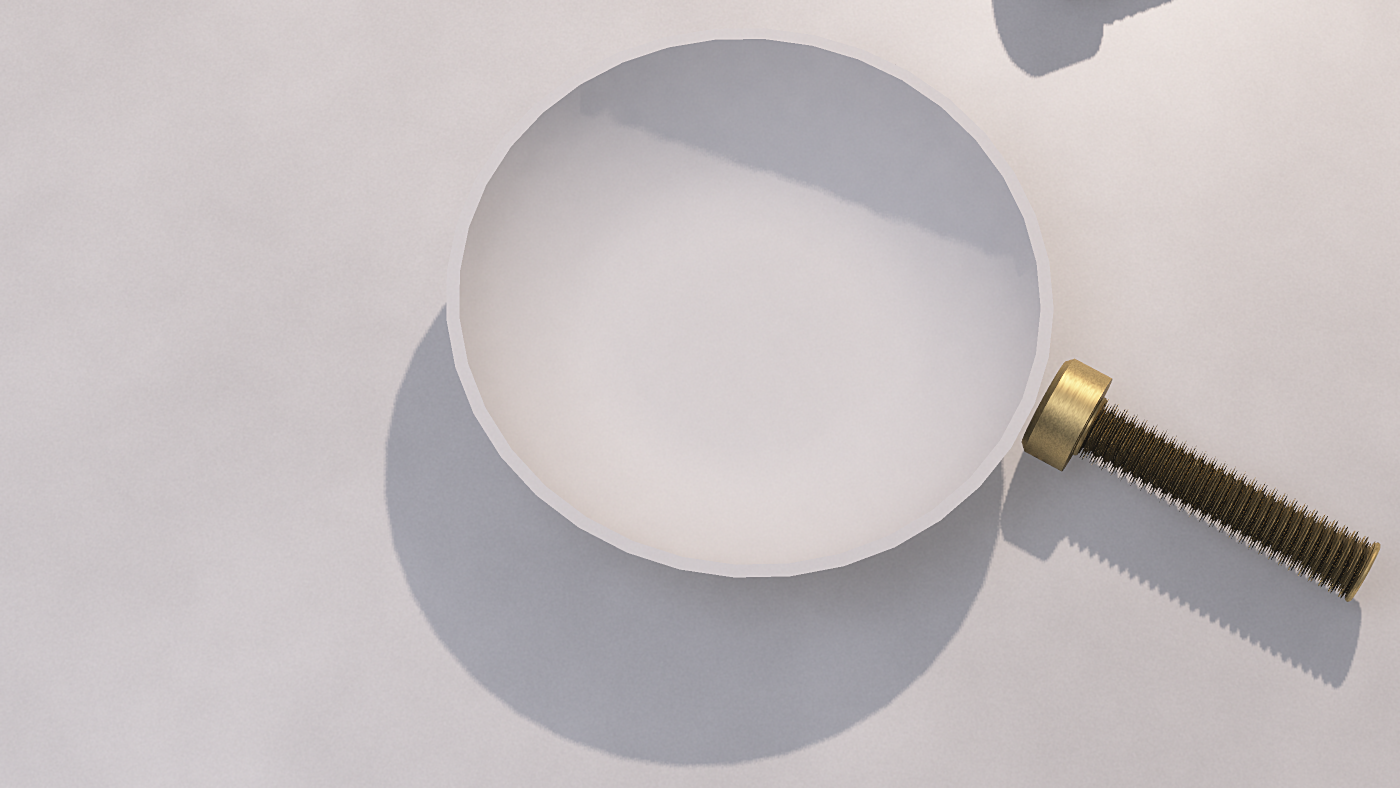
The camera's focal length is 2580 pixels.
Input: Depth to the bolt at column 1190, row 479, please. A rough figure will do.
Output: 59 cm
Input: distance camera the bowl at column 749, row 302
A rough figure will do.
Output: 62 cm
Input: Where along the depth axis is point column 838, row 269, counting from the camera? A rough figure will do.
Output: 63 cm
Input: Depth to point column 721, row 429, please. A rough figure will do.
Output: 61 cm
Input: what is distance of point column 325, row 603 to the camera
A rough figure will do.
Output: 60 cm
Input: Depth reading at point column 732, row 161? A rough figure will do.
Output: 63 cm
